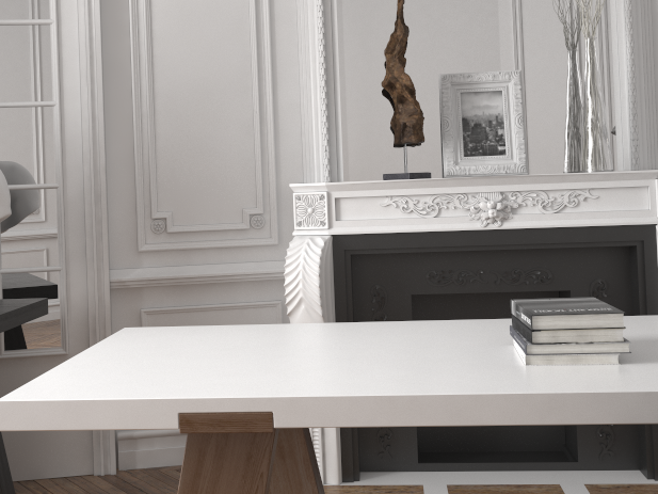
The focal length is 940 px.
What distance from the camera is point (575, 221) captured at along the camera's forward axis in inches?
140

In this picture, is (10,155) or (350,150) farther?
(350,150)

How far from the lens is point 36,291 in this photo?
3772 mm

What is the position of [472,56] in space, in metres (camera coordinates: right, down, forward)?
(0.60, -0.80, 3.91)

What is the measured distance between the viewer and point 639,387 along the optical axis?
1772 millimetres

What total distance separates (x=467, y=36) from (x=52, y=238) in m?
1.90

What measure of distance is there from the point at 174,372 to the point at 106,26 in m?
2.21

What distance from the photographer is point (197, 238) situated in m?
3.95

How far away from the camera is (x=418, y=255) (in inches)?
147

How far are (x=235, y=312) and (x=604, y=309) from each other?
2.20 meters

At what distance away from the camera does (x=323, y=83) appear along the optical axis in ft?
12.8

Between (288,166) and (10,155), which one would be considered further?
(288,166)

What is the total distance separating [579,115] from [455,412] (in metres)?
2.42

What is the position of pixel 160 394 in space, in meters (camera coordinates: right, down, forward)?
(-0.33, 0.28, 1.84)

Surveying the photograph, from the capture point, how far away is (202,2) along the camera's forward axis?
3893 millimetres

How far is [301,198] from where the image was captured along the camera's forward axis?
143 inches

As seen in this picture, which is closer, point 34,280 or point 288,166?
point 34,280

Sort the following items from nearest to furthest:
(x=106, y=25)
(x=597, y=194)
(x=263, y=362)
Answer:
(x=263, y=362) < (x=597, y=194) < (x=106, y=25)

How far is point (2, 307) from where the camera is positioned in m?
3.28

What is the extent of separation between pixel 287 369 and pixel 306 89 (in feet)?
7.06

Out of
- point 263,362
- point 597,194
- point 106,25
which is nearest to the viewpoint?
point 263,362

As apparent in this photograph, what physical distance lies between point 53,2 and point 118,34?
291 millimetres

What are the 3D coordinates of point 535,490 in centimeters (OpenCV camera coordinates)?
(74, 87, 353)
